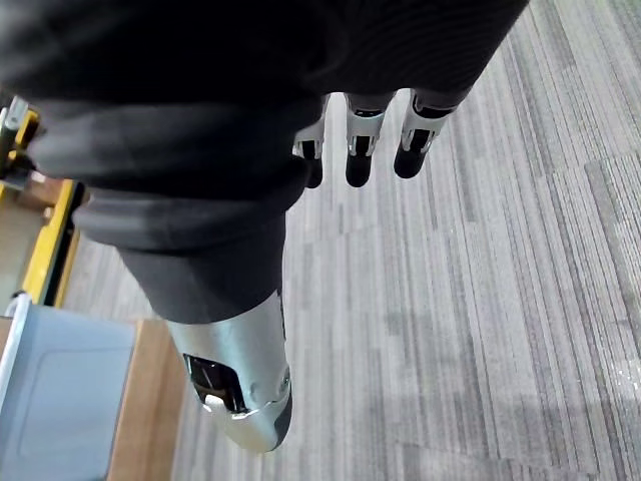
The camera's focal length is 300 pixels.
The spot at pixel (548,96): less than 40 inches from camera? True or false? true
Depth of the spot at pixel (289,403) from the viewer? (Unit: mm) roughly 114 millimetres
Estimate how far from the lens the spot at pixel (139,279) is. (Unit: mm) roughly 64 millimetres
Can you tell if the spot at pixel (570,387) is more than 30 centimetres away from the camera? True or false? true
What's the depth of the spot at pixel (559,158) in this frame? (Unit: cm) roughly 52.0 centimetres
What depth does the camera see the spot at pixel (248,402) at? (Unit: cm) roughly 7.6 centimetres
